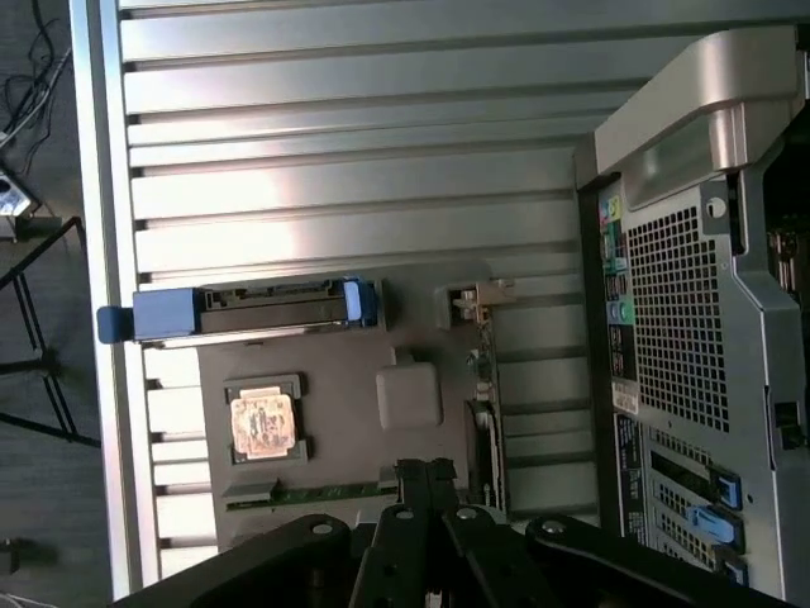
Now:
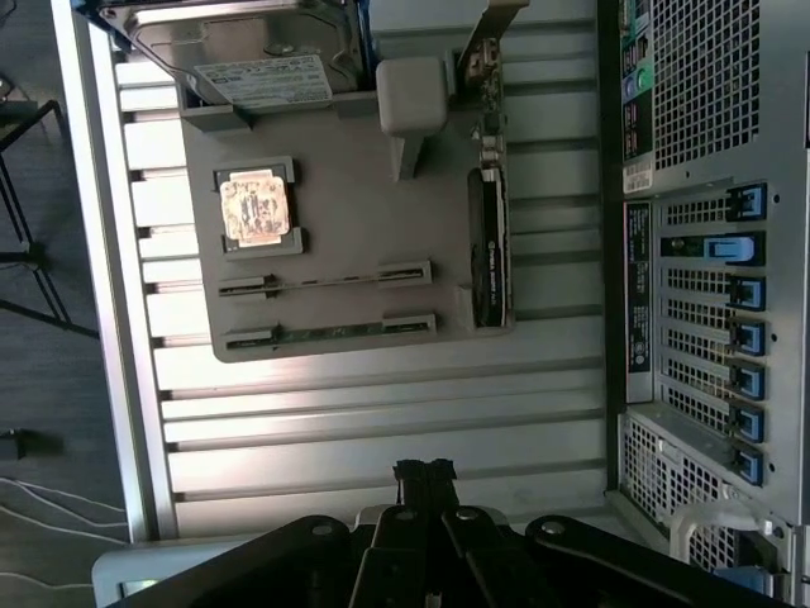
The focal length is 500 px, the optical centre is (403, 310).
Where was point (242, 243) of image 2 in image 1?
[250, 456]
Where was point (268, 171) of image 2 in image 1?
[277, 389]
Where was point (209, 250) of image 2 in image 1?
[218, 460]
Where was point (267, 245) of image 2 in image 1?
[274, 457]
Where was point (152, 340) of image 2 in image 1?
[160, 539]
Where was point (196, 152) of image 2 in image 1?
[209, 365]
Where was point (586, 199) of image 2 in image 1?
[578, 403]
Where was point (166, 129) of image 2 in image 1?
[182, 343]
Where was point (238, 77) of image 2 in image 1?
hidden
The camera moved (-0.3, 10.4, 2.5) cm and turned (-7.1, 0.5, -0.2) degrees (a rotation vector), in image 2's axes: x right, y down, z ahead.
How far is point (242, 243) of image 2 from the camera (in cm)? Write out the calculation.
Match in image 1: (250, 456)
Lens distortion: small
Corrected for the turn = (250, 456) rotated by (7.1, -0.5, 0.2) degrees = (249, 391)
Parallax in y = 391 - 243 = 148 px
Pixels from centre = 391 - 310 = 81 px
Depth = (focal length * move down - pixels from centre * move ahead) / parallax = (500 * 10.4 - 81 * 2.5) / 148 = (5200 - 202.5) / 148 = 4997.5 / 148 = 33.8 cm
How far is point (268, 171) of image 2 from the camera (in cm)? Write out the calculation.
Match in image 1: (277, 389)
Lens distortion: small
Corrected for the turn = (277, 389) rotated by (7.1, -0.5, 0.2) degrees = (274, 326)
Parallax in y = 326 - 171 = 155 px
Pixels from centre = 326 - 310 = 16 px
Depth = (focal length * move down - pixels from centre * move ahead) / parallax = (500 * 10.4 - 16 * 2.5) / 155 = (5200 - 40) / 155 = 5160 / 155 = 33.3 cm
